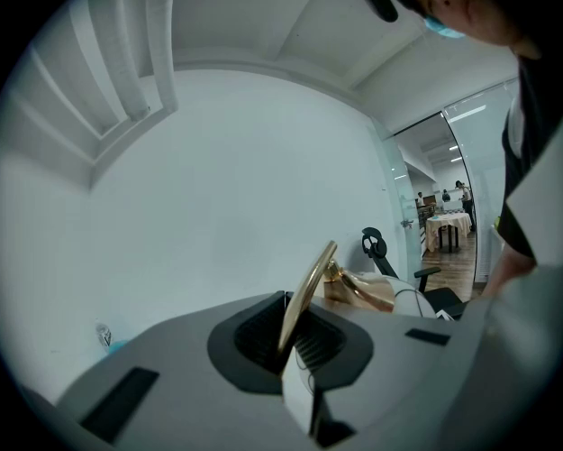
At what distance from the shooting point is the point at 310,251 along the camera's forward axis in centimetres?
77.5

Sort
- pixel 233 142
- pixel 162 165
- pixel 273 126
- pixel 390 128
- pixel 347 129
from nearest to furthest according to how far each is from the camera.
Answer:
pixel 162 165
pixel 233 142
pixel 273 126
pixel 347 129
pixel 390 128

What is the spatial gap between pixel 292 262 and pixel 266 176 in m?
0.49

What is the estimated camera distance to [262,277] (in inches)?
25.92

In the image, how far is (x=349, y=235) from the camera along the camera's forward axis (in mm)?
913

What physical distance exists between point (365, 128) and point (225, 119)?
4.894 feet

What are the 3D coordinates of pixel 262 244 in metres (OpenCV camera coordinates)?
(-0.095, 0.097, 0.673)

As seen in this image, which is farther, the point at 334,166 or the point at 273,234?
the point at 334,166

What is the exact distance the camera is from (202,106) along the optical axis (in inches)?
22.98

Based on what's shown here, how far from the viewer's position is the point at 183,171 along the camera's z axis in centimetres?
54.7

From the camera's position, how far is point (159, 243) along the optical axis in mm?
487

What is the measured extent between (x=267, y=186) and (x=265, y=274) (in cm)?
46.2

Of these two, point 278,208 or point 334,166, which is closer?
point 278,208

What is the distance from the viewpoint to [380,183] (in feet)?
3.85

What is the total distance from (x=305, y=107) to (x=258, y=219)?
0.99 meters

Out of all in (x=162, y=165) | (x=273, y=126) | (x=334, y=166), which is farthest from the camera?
(x=334, y=166)

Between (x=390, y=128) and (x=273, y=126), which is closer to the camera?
(x=273, y=126)

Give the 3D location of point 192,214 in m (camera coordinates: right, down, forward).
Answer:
(-0.407, -0.051, 0.556)

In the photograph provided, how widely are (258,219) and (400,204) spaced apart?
167.0 centimetres

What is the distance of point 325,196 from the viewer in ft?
2.81

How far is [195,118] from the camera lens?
57.1cm

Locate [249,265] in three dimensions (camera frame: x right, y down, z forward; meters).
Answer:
(-0.158, 0.196, 0.639)

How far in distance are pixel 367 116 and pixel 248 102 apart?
159.4 centimetres
